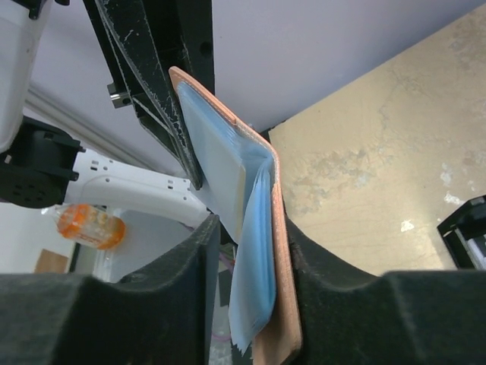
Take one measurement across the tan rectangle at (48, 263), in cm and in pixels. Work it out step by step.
Real size ≈ 23.4 cm
Edges: (37, 260), (66, 268)
Apparent size = √((66 − 37)² + (268 − 260)²) = 30 px
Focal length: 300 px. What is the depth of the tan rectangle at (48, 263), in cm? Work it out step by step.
Depth = focal length × real size ÷ apparent size = 300 × 23.4 ÷ 30 = 234.0 cm
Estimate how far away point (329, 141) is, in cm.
58.8
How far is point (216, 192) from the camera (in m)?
0.172
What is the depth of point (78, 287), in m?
0.034
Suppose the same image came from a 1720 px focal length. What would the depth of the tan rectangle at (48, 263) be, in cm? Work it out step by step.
Depth = focal length × real size ÷ apparent size = 1720 × 23.4 ÷ 30 = 1341.6 cm
